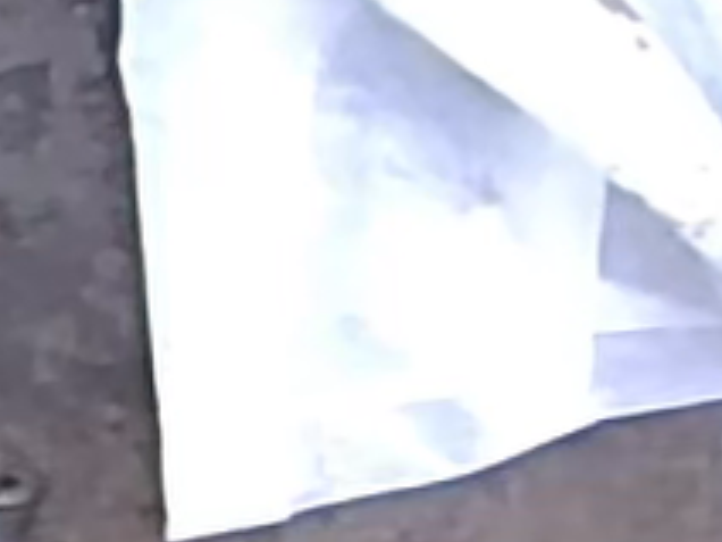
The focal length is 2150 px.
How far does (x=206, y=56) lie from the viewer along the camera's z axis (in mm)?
452

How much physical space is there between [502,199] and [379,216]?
0.087 ft

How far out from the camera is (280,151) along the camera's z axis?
45.7cm

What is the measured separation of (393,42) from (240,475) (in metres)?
0.10

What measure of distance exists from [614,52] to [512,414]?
84mm

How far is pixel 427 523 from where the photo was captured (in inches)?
19.19

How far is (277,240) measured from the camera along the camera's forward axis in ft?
1.50

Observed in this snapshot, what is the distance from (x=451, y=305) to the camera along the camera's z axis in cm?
46.1

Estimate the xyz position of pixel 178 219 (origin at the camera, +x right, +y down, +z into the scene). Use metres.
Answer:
(-0.038, -0.011, 0.453)

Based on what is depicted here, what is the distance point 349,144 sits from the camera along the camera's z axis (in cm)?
46.1

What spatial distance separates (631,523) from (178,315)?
0.11 meters

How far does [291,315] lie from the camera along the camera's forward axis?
1.500 ft

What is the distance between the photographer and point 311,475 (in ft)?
1.51

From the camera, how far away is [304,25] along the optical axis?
45.8 centimetres

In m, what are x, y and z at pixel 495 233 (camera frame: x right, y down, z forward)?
(0.029, -0.008, 0.461)

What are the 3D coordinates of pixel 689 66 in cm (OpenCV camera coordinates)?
(6.8, -4.2, 44.0)
